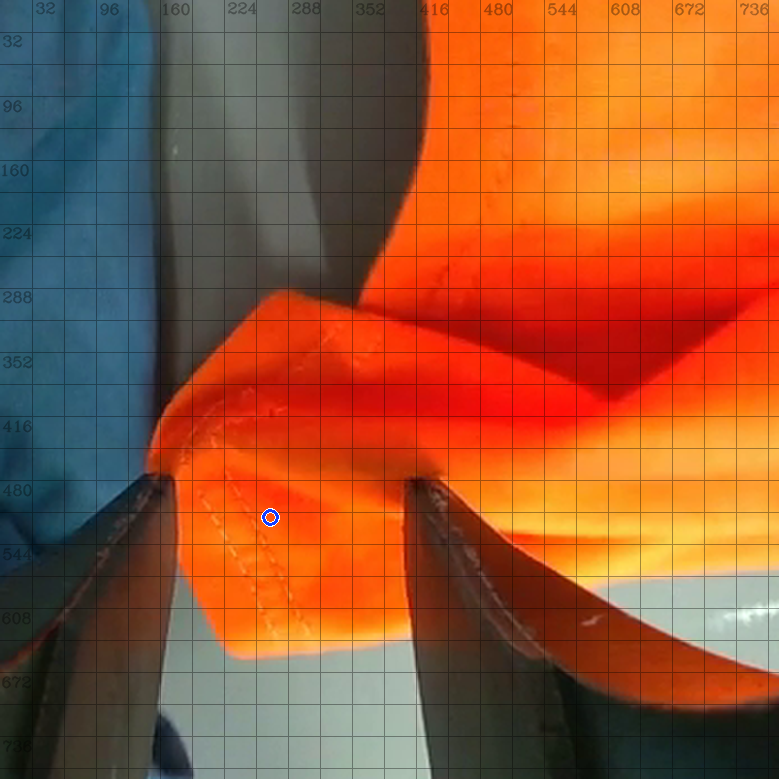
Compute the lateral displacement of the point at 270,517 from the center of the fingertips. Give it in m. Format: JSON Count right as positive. {"right_m": -0.003}
